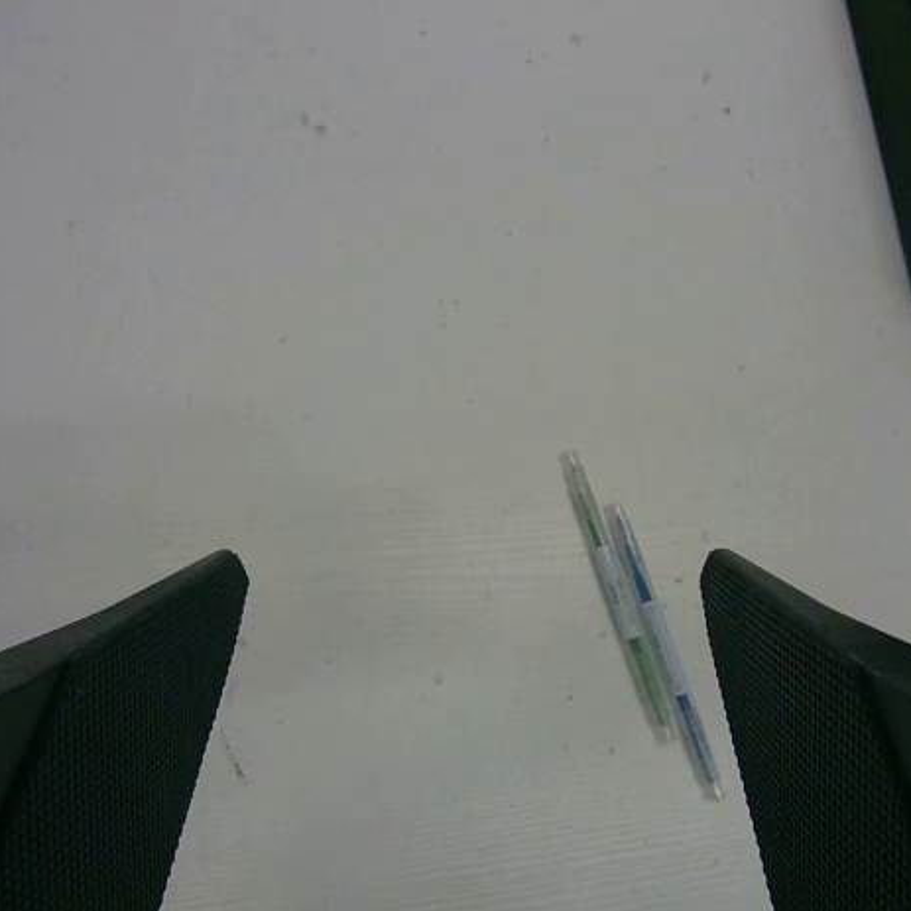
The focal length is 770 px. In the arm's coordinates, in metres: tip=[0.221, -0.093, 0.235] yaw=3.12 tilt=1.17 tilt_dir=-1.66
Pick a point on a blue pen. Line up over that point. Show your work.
Blue pen: pixel (654, 610)
Spot straight below the gripper: (402, 679)
Offset right in the image: about 0.125 m
Offset up in the image: about 0.035 m
Image right, in the arm's axes = (cos(yaw), sin(yaw)) = (cos(3.12), sin(3.12)) = (-1.000, 0.022)
Image up, in the arm's axes = (-sin(yaw), cos(yaw)) = (-0.022, -1.000)
Move = offset right * image right + offset up * image up = 0.125 * (-1.000, 0.022) + 0.035 * (-0.022, -1.000) = (-0.126, -0.032) m
Goal = tip + move = (0.221, -0.093) + (-0.126, -0.032) = (0.095, -0.125) m
Length of the move = sqrt((-0.126)^2 + (-0.032)^2) = 0.130 m
Lined up before moving (within 0.02 m)? 0.130 >= 0.02, so no
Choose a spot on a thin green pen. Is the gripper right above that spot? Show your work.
Thin green pen: pixel (601, 549)
Spot straight below the gripper: (402, 679)
Offset right in the image: about 0.098 m
Offset up in the image: about 0.065 m
Image right, in the arm's axes = (cos(yaw), sin(yaw)) = (cos(3.12), sin(3.12)) = (-1.000, 0.022)
Image up, in the arm's axes = (-sin(yaw), cos(yaw)) = (-0.022, -1.000)
Move = offset right * image right + offset up * image up = 0.098 * (-1.000, 0.022) + 0.065 * (-0.022, -1.000) = (-0.099, -0.063) m
Goal = tip + move = (0.221, -0.093) + (-0.099, -0.063) = (0.122, -0.156) m
Length of the move = sqrt((-0.099)^2 + (-0.063)^2) = 0.117 m
Lined up (within 0.02 m)? 0.117 >= 0.02, so no
